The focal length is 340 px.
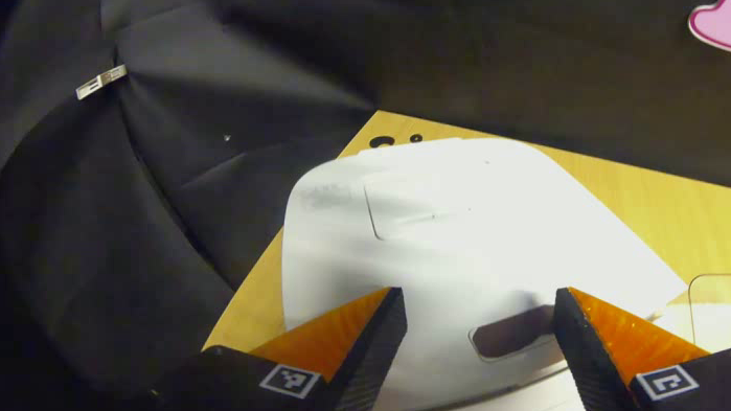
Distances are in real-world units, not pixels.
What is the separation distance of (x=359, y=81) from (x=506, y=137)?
28.9cm

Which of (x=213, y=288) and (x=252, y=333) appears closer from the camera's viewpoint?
(x=252, y=333)

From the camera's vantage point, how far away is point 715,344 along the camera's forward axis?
21.8cm

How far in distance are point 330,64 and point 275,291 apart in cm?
40.4

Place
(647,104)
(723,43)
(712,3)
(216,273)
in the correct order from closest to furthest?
(712,3), (723,43), (647,104), (216,273)

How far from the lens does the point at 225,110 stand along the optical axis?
23.53 inches

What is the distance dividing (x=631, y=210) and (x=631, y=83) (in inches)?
10.04

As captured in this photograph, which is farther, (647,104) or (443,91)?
(443,91)

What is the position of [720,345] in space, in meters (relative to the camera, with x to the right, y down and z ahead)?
(0.417, 0.250, 0.214)

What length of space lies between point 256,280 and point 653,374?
16.86 inches

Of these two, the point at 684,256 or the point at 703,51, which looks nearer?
the point at 703,51

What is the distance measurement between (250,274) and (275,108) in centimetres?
36.6

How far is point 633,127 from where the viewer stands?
1.264ft

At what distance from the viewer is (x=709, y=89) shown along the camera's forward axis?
0.805 feet

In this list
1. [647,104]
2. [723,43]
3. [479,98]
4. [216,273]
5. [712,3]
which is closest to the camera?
[712,3]

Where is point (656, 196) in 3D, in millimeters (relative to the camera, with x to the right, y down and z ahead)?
(516, 0, 438)

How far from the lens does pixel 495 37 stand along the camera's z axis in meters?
0.35

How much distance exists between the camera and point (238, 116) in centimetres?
61.6

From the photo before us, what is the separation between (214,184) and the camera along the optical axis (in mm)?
678

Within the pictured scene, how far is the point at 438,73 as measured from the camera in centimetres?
46.4

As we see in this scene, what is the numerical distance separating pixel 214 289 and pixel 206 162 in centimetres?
32.3

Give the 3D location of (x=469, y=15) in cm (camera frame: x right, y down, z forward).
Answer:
(11.1, -26.6, 33.7)

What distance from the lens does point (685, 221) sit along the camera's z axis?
39.0 cm
